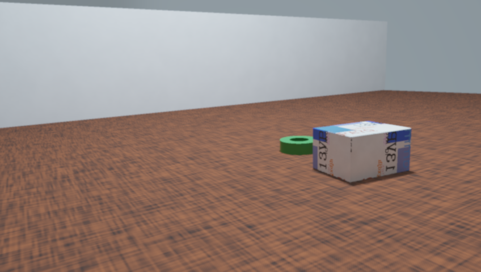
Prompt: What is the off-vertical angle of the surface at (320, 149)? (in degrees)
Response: Roughly 0 deg

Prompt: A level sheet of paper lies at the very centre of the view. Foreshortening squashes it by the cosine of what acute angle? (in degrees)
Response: Roughly 79 deg

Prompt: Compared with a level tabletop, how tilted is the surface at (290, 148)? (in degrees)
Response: Roughly 90 deg

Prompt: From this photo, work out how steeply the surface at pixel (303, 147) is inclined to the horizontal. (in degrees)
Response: Roughly 90 deg

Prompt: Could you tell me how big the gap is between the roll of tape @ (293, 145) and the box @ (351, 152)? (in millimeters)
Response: Roughly 67 mm

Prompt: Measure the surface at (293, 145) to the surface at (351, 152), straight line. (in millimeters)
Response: Roughly 156 mm

